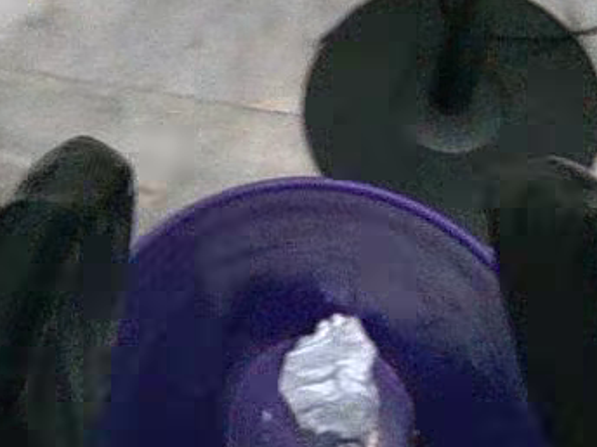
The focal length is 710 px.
**Question:** Calculate the distance from the crumpled silver wad at 334,382 to the purple bin at 356,414. Give it in cm. Format: JSON
**Answer:** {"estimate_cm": 3.1}

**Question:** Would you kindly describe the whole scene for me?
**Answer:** A rounded purple container fills the lower middle of the view, with a crumpled, shiny silver wad in front of or inside it. Dark gripper fingers appear at the left and right edges. Behind them is a pale grey surface with a dark round disc and an upright post at the upper right.

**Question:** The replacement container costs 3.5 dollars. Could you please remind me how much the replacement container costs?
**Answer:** 3.5 dollars

**Question:** What is the distance between the camera and the purple bin at 356,414? Give it in cm. Format: JSON
**Answer:** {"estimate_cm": 59.7}

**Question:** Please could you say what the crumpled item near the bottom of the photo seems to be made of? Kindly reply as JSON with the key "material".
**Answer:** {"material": "metal foil"}

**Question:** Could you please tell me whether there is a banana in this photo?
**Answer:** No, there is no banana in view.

